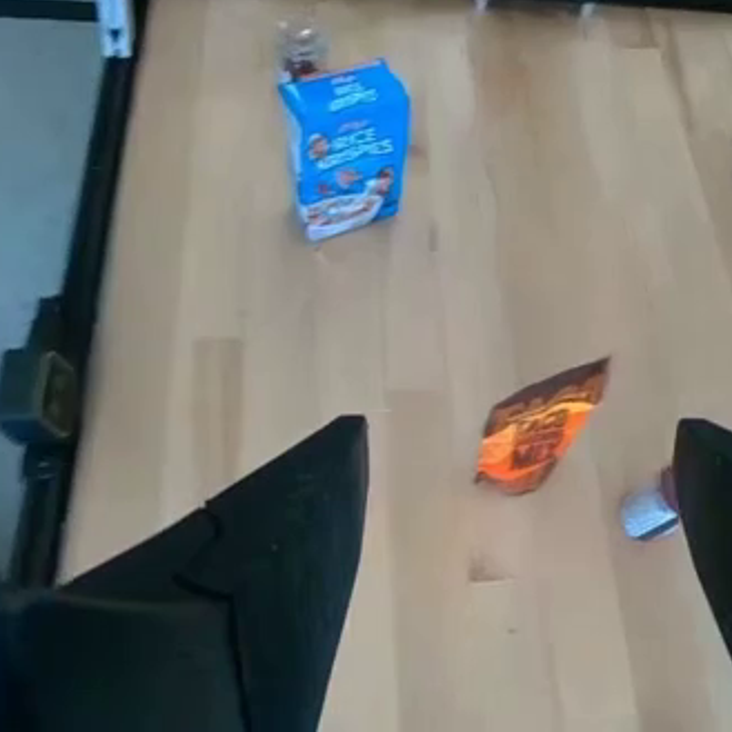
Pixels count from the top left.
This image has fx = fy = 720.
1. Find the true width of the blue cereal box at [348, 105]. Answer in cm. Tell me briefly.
A gripper closing on the blue cereal box at [348, 105] needs an opening of about 8.2cm.
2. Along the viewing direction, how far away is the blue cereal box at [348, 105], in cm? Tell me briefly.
From the lens, the blue cereal box at [348, 105] is about 44.6cm away.
